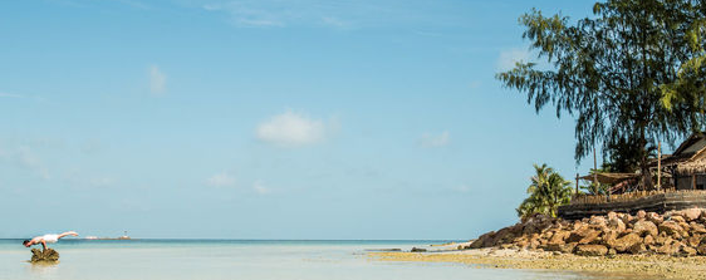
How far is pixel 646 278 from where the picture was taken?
66.8ft

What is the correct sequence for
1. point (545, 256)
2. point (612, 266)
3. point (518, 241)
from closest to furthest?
point (612, 266) < point (545, 256) < point (518, 241)

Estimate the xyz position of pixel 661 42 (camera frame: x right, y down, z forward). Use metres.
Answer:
(15.91, -5.05, 38.98)

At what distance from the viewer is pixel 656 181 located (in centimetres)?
4144

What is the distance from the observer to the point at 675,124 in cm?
3968

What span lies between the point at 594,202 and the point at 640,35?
8.97 m

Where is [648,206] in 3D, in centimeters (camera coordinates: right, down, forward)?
(1373, 309, 3517)

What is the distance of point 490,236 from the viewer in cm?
4366

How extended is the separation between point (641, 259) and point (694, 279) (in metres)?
7.58

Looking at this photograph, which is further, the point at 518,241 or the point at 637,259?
the point at 518,241

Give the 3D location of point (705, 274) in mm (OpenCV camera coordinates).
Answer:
(9743, 3716, 20921)

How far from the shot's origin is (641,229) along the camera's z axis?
101 feet

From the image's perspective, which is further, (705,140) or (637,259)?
(705,140)

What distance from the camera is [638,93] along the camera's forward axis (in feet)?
128

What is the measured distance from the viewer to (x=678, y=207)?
110ft

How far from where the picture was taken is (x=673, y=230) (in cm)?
3010

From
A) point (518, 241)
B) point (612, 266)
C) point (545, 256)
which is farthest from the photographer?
point (518, 241)

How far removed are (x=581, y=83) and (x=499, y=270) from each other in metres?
18.8

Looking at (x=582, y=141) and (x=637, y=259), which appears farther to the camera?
(x=582, y=141)

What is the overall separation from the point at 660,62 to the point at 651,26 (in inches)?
73.4

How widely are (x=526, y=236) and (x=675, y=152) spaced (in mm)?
10952

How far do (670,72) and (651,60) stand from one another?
1.22m

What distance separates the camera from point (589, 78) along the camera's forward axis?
40.1 meters
